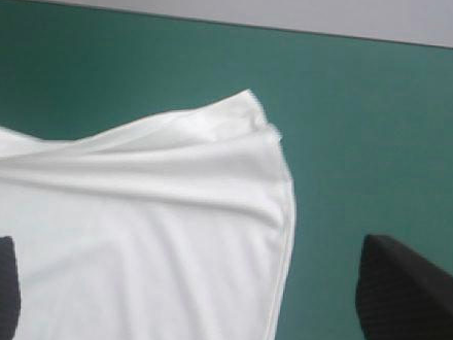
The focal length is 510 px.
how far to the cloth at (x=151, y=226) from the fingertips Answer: 0.303 m
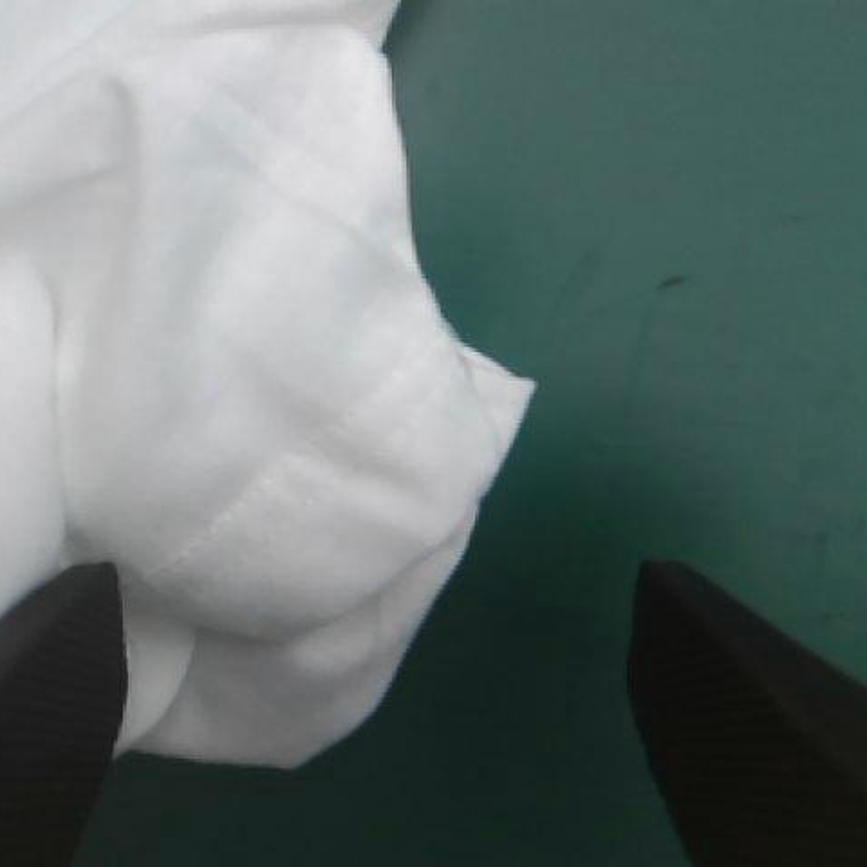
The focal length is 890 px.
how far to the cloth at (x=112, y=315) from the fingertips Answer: 0.055 m
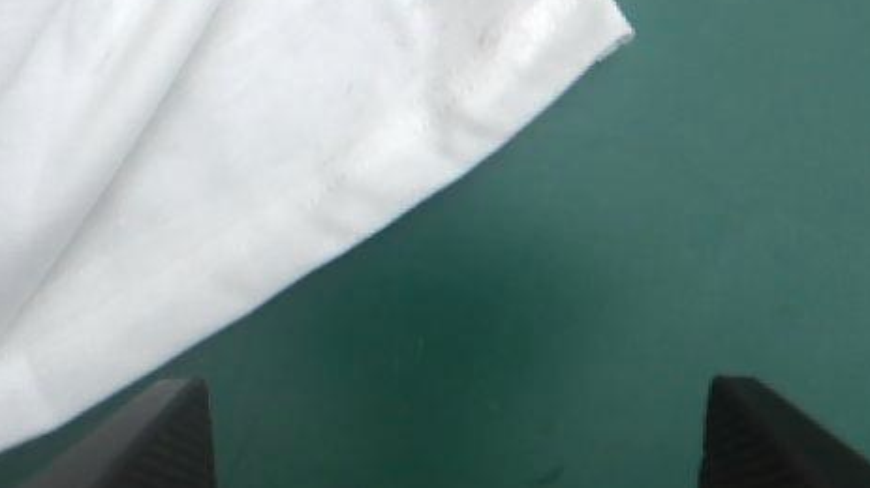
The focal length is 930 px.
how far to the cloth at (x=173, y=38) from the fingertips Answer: 0.132 m
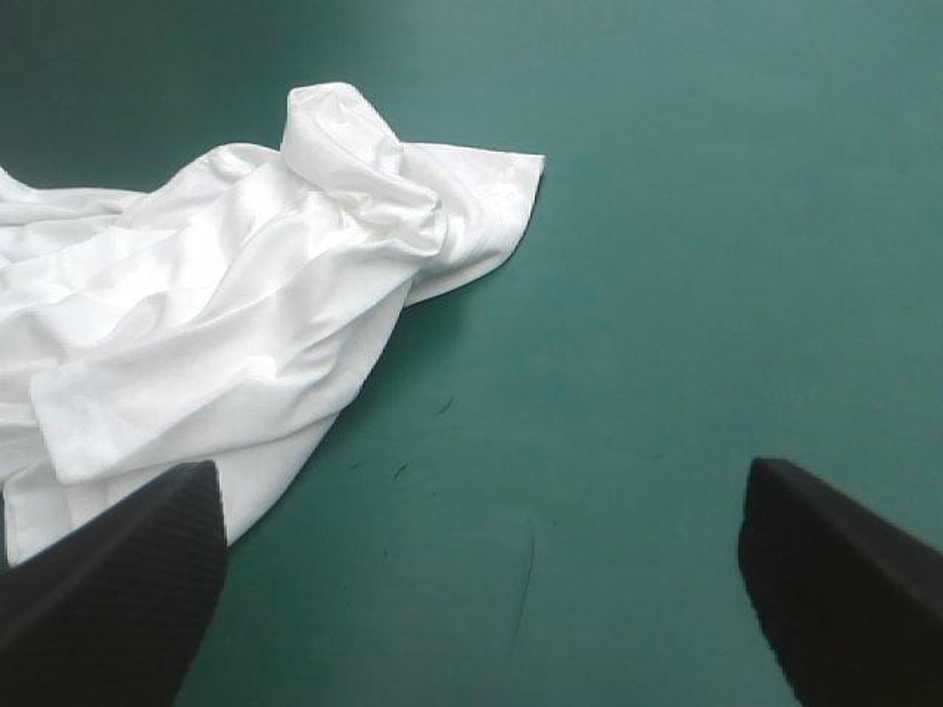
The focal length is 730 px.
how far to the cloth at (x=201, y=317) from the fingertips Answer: 0.206 m
